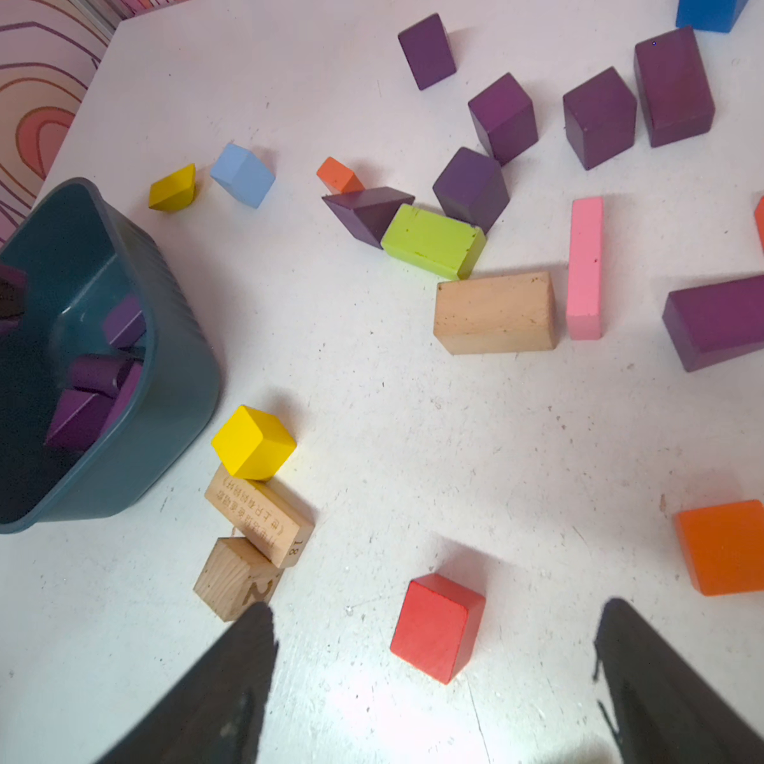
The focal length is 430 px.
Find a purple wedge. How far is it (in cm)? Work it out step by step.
Position in the image: (742, 317)
Endpoints: (732, 280), (755, 351)
Apparent size = sqrt((755 - 732)**2 + (351 - 280)**2) = 75 px
Real size ~ 3.2 cm
Depth = focal length * real size / apparent size = 430 * 3.2 / 75 = 18.3 cm
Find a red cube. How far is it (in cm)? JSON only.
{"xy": [437, 626], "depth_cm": 18.9}
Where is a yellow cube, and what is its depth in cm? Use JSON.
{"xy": [254, 441], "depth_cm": 25.4}
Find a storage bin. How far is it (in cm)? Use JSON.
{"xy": [162, 424], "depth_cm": 27.3}
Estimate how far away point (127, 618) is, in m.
0.291
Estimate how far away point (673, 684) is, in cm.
6.9
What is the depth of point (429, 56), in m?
0.303
